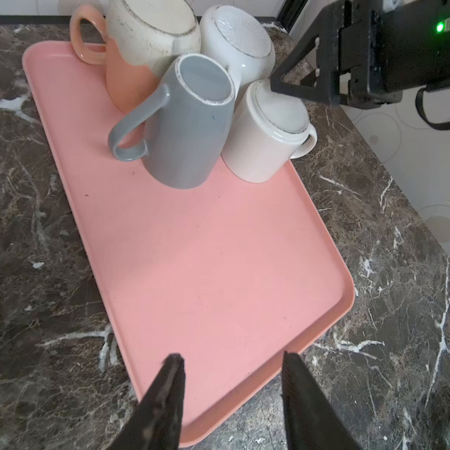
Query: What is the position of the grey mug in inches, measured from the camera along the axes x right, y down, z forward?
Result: [-1.6, -2.9, 8.2]
